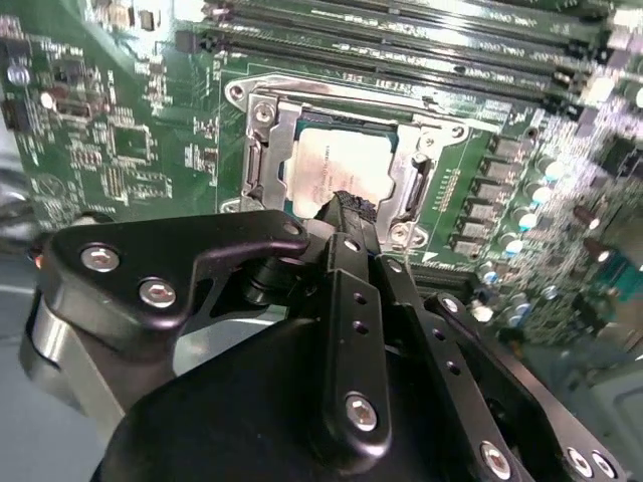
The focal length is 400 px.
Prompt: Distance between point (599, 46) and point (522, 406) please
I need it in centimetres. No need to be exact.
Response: Looks like 13 cm.

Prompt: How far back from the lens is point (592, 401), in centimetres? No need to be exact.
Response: 19 cm from the camera.

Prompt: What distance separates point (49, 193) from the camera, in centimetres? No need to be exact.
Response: I'd say 19 cm.

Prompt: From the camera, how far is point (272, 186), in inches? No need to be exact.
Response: Depth: 7 in.

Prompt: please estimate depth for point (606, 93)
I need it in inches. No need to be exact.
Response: About 6 in.

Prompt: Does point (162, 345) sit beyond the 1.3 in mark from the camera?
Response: Yes.

